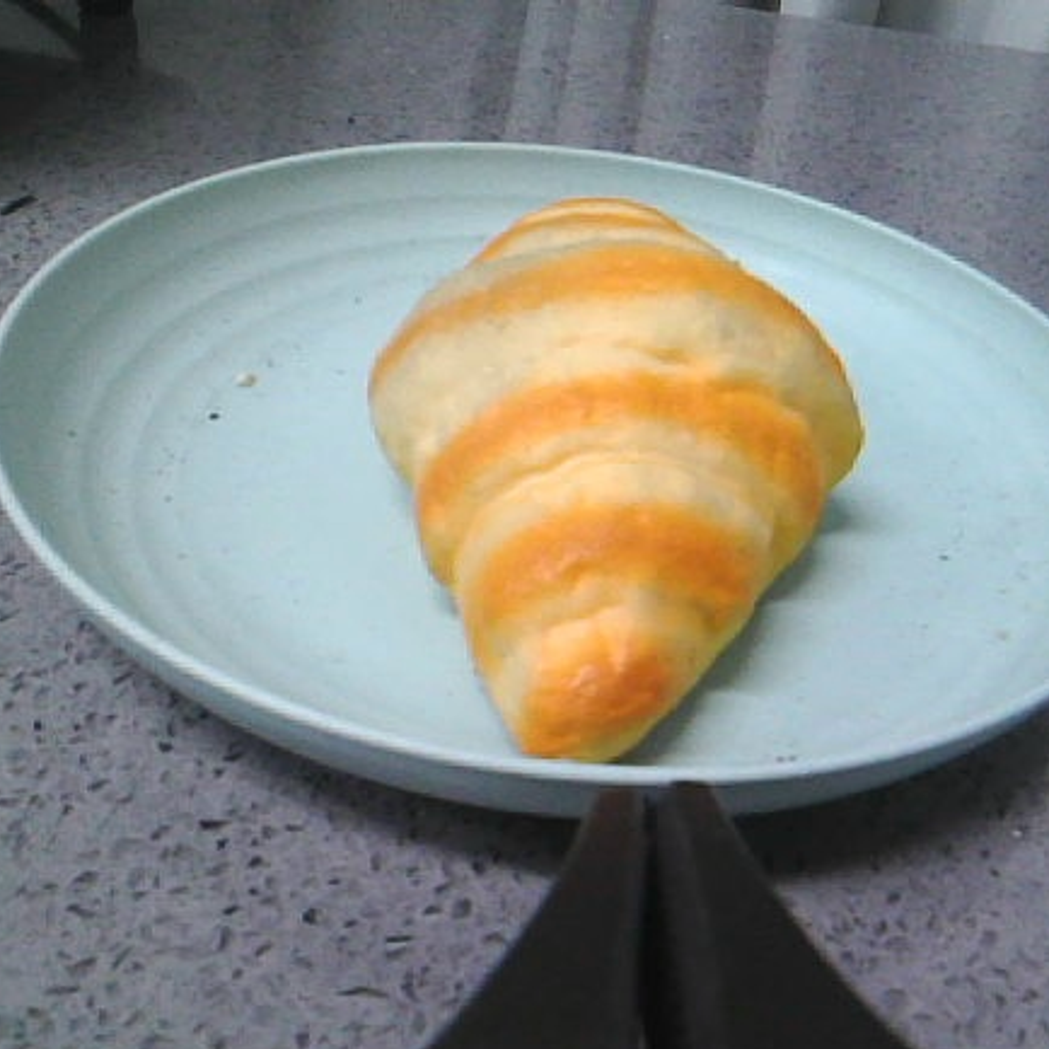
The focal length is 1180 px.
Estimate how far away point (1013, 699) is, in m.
0.157
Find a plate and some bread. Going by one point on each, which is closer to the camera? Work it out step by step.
Plate: at (187, 465), depth ≈ 21.4 cm
Bread: at (617, 424), depth ≈ 17.7 cm
Compare the depths: 17.7 < 21.4
Closer to the camera: bread
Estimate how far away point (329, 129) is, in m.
0.356
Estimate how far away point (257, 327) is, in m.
0.251
